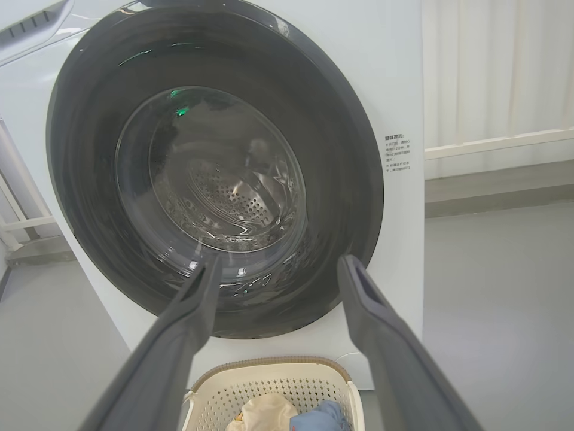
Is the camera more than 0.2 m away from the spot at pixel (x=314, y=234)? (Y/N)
Y.
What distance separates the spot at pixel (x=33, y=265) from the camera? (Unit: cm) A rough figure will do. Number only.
162
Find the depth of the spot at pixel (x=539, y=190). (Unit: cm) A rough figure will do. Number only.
112
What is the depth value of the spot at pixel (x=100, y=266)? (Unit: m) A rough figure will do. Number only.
0.48
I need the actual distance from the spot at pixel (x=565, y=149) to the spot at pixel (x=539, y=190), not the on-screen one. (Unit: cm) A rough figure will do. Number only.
37
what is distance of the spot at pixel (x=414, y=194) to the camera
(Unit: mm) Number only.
403
